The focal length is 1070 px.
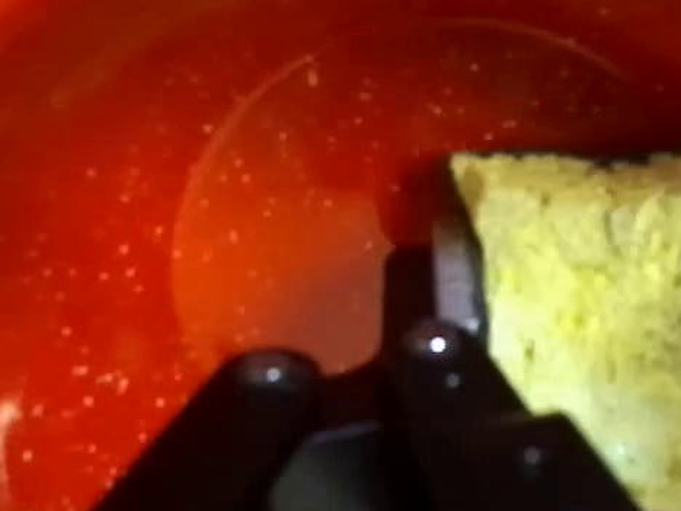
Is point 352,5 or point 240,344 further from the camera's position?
point 240,344

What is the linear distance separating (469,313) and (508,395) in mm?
22

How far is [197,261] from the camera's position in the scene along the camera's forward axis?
0.17 metres

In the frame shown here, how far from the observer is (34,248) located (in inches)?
6.34

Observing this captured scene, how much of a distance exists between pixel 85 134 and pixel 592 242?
74 mm

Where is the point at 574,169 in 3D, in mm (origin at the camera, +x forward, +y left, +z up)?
(156, -35, 13)

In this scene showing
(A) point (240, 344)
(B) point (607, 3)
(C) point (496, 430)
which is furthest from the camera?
(A) point (240, 344)

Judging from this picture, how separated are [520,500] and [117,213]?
9.1cm

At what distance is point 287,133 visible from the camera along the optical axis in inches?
6.51

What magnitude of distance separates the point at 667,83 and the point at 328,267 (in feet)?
0.20

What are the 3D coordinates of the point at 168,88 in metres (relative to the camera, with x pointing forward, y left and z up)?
(0.156, 0.025, 0.024)

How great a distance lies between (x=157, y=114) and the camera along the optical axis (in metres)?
0.16

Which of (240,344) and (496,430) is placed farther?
(240,344)

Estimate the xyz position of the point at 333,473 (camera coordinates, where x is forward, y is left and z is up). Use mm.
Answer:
(119, 1, -24)

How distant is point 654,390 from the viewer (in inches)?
6.08

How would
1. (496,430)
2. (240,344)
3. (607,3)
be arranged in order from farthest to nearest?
(240,344)
(607,3)
(496,430)

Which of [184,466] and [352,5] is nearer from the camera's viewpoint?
[184,466]

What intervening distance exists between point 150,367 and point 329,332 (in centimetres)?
2.9

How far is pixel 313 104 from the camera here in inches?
6.43

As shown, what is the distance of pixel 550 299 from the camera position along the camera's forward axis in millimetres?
153

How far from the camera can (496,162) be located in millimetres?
157

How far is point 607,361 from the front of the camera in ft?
0.51
